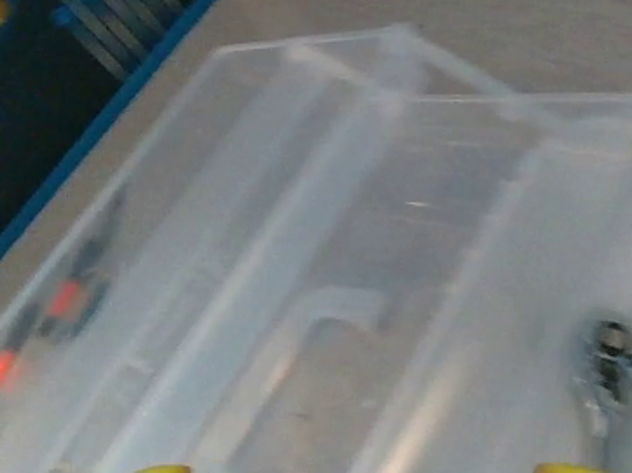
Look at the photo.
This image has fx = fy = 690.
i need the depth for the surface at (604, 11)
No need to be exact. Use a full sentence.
Relative to the camera, the surface at (604, 11) sits at a depth of 390 mm.
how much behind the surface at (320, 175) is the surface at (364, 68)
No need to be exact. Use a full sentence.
Measured from the camera, the surface at (364, 68) sits behind the surface at (320, 175) by 38 mm.
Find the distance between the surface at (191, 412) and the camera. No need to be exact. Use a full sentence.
The picture puts the surface at (191, 412) at a depth of 212 mm.
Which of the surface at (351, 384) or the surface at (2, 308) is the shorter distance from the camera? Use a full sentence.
Of the surface at (2, 308) and the surface at (351, 384), the one nearer the lens is the surface at (351, 384).
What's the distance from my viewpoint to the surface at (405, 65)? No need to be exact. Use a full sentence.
The range from the camera to the surface at (405, 65) is 244 mm.
